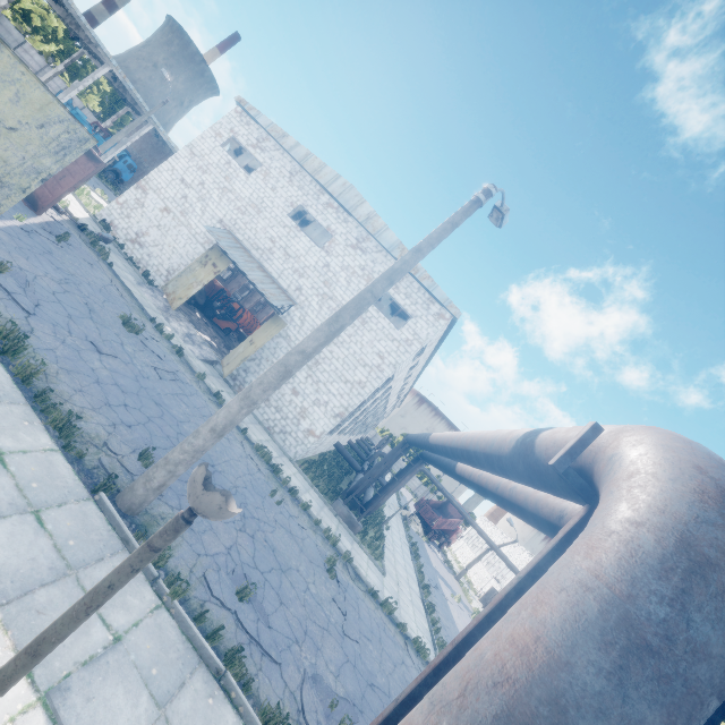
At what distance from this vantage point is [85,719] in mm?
3621

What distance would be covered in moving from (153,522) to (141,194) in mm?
21740

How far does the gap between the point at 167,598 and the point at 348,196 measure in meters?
19.8

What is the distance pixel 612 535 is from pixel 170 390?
1255 centimetres

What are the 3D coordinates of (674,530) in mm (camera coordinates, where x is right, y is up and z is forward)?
(1173, -632, 1362)

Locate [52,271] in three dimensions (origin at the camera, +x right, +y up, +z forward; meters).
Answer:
(-9.35, 2.75, 10.95)

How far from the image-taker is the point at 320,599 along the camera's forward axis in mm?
9648

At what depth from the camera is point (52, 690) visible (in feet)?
11.7

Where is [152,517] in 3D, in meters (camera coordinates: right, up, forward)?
(-3.85, -2.83, 6.64)

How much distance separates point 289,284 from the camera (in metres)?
19.8

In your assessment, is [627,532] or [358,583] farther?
[358,583]

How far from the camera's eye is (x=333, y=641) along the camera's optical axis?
8664mm

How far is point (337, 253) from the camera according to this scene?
65.8ft

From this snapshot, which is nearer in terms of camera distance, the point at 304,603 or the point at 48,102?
the point at 48,102

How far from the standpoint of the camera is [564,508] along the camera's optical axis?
400 cm

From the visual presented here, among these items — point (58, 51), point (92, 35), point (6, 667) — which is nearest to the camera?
point (6, 667)

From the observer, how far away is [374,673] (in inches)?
361

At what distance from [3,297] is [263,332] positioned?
35.7 feet

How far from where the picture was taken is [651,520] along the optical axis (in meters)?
1.42

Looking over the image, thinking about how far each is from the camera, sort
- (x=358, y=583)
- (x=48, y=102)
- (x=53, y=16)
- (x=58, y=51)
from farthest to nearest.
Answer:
(x=58, y=51) → (x=53, y=16) → (x=358, y=583) → (x=48, y=102)

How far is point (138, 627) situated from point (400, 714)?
460cm

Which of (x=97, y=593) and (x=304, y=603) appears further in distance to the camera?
(x=304, y=603)

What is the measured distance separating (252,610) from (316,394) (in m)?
12.0
